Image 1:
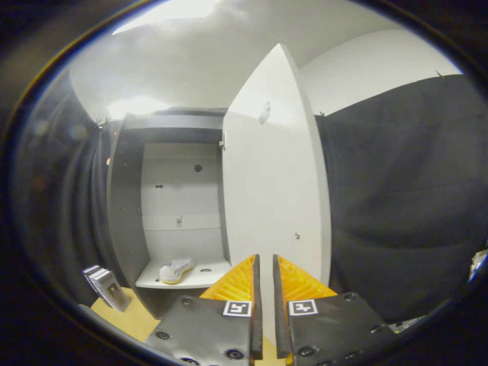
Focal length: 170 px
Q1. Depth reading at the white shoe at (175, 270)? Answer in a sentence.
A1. The distance between the lens and the white shoe at (175, 270) is 40.9 cm.

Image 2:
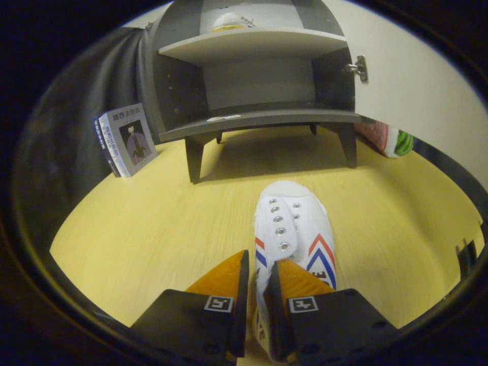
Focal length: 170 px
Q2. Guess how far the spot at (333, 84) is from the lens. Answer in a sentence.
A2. From the viewpoint of this photo, the spot at (333, 84) is 28.3 cm away.

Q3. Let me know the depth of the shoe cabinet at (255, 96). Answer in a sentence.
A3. Looking through the camera, the shoe cabinet at (255, 96) is about 44.1 cm away.

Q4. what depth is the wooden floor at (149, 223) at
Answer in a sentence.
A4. The distance from the camera to the wooden floor at (149, 223) is 24.1 cm.

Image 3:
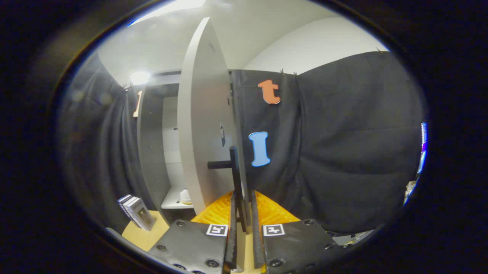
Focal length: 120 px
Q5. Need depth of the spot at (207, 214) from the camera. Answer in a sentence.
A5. The camera is separated from the spot at (207, 214) by 8.5 cm.

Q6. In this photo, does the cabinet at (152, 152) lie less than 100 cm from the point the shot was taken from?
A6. Yes.

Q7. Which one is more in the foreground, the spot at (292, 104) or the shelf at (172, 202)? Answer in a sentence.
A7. Of the two, the spot at (292, 104) and the shelf at (172, 202), the one nearest the camera is the shelf at (172, 202).

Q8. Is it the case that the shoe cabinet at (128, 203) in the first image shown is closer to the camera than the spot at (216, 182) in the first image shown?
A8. Yes.

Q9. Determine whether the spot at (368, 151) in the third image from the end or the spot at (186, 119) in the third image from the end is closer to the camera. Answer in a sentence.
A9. In the depth comparison of the spot at (368, 151) in the third image from the end and the spot at (186, 119) in the third image from the end, the closer one is the spot at (186, 119) in the third image from the end.

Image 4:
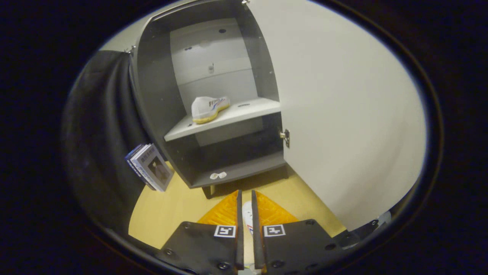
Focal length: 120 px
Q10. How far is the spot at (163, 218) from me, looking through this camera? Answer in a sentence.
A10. The spot at (163, 218) lies at roughly 33.3 cm from the camera.

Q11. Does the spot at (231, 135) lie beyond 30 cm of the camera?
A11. Yes.

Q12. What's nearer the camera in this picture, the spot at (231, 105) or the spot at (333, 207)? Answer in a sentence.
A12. Of the spot at (231, 105) and the spot at (333, 207), nearest the camera position is the spot at (333, 207).

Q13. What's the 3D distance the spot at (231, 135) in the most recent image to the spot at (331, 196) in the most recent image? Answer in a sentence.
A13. The spot at (331, 196) in the most recent image lies at a distance from the spot at (231, 135) in the most recent image of about 51.1 cm.

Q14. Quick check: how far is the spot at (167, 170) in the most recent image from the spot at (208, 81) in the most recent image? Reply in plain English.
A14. Straight-line distance, the spot at (167, 170) in the most recent image to the spot at (208, 81) in the most recent image: 54.5 cm.

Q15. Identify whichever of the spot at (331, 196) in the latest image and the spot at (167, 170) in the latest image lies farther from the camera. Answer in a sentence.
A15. Between the spot at (331, 196) in the latest image and the spot at (167, 170) in the latest image, the one lying at greater depth is the spot at (167, 170) in the latest image.

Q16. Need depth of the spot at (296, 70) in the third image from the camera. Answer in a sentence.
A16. The scene depth at the spot at (296, 70) in the third image is 109.4 cm.

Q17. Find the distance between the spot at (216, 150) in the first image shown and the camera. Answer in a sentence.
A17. Measured from the camera, the spot at (216, 150) in the first image shown is 80.2 cm away.

